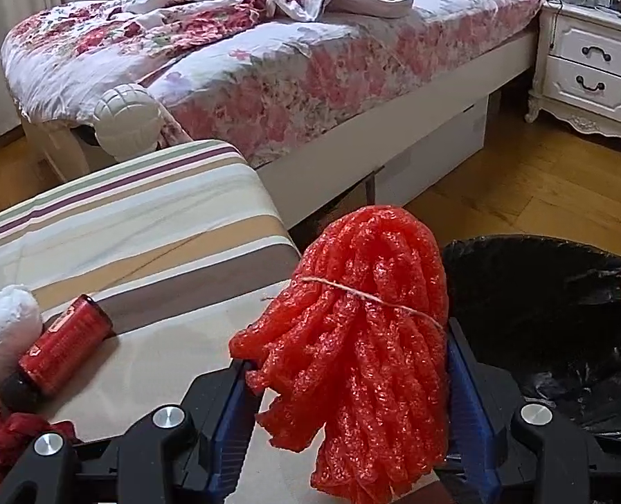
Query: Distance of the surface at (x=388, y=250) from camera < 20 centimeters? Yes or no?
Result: yes
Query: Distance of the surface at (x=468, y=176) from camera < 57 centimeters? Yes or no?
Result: no
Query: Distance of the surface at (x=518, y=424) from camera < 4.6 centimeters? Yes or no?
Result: no
